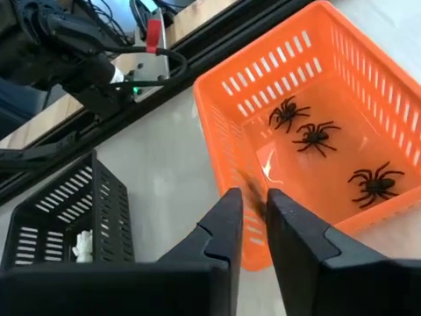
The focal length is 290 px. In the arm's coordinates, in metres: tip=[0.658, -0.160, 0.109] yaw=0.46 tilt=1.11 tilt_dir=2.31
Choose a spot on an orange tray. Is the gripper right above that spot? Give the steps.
Orange tray: pixel (410, 114)
Going straight down, the gripper lands at: (320, 269)
Offset right in the picture: about 0.069 m
Offset up in the picture: about 0.054 m
Picture right, in the arm's axes = (cos(yaw), sin(yaw)) = (cos(0.46), sin(0.46)) = (0.896, 0.444)
Picture up, in the arm's axes = (-sin(yaw), cos(yaw)) = (-0.444, 0.896)
Move = offset right * picture right + offset up * picture up = 0.069 * (0.896, 0.444) + 0.054 * (-0.444, 0.896) = (0.038, 0.079) m
New position = tip + move = (0.658, -0.160) + (0.038, 0.079) = (0.696, -0.081) m
Distance to move = sqrt(0.038^2 + 0.079^2) = 0.088 m
Lined up (within 0.02 m)? 0.088 >= 0.02, so no
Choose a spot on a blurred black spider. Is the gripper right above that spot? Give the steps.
Blurred black spider: pixel (252, 190)
Going straight down, the gripper lands at: (320, 269)
Offset right in the picture: about -0.027 m
Offset up in the picture: about 0.046 m
Picture right, in the arm's axes = (cos(yaw), sin(yaw)) = (cos(0.46), sin(0.46)) = (0.896, 0.444)
Picture up, in the arm's axes = (-sin(yaw), cos(yaw)) = (-0.444, 0.896)
Move = offset right * picture right + offset up * picture up = -0.027 * (0.896, 0.444) + 0.046 * (-0.444, 0.896) = (-0.045, 0.029) m
New position = tip + move = (0.658, -0.160) + (-0.045, 0.029) = (0.613, -0.131) m
Distance to move = sqrt((-0.045)^2 + 0.029^2) = 0.054 m
Lined up (within 0.02 m)? 0.054 >= 0.02, so no
